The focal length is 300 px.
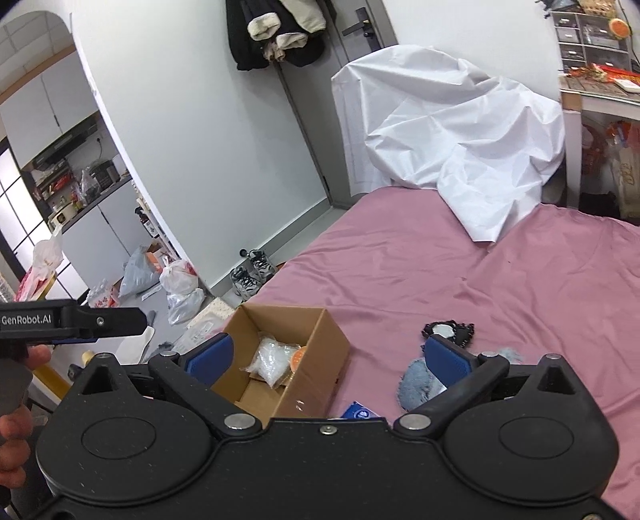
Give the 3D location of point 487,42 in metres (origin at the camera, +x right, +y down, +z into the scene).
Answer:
(0.507, -0.705, 0.653)

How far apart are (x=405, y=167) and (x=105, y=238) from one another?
236.9cm

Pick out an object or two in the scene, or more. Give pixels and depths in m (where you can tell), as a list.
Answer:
- white sheet (452, 144): 0.672 m
- open cardboard box (320, 360): 0.329 m
- blue packet (360, 412): 0.302 m
- soft burger toy (299, 357)

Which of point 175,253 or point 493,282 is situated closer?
point 493,282

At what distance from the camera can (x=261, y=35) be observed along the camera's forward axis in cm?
94.1

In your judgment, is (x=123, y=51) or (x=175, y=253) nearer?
(x=123, y=51)

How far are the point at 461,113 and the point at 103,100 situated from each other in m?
1.387

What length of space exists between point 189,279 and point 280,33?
1235 millimetres

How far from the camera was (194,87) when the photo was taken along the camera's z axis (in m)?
1.143

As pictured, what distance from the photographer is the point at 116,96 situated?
913 mm

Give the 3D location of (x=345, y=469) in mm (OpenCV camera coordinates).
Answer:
(3, 36, 44)

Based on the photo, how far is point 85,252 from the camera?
1.850 m

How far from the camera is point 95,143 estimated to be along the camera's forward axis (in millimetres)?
1984

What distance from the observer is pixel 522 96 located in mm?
501

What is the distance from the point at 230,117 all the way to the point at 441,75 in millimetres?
1045

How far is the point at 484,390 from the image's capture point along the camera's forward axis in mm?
68

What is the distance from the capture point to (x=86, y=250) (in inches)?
73.14

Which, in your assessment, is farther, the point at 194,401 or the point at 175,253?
the point at 175,253
